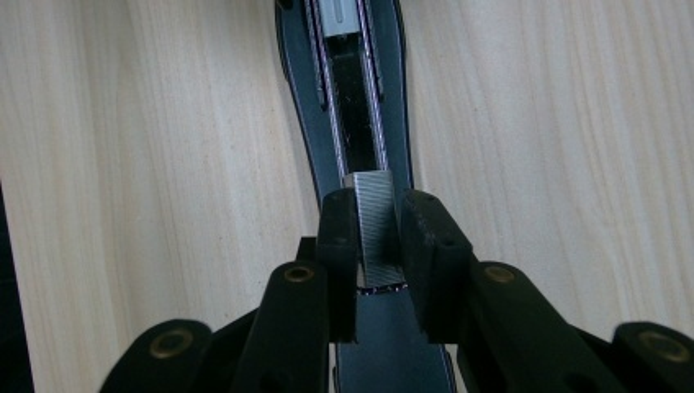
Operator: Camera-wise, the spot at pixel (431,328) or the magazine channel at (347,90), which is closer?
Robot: The closer one is the spot at pixel (431,328).
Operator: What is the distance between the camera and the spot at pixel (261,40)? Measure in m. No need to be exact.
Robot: Around 0.16 m.
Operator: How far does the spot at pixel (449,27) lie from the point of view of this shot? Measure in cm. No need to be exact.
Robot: Roughly 16 cm from the viewpoint.
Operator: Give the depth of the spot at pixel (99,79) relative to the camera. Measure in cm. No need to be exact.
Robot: Roughly 17 cm.
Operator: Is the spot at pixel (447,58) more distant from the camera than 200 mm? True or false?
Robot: False
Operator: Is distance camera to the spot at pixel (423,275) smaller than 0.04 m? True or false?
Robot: False
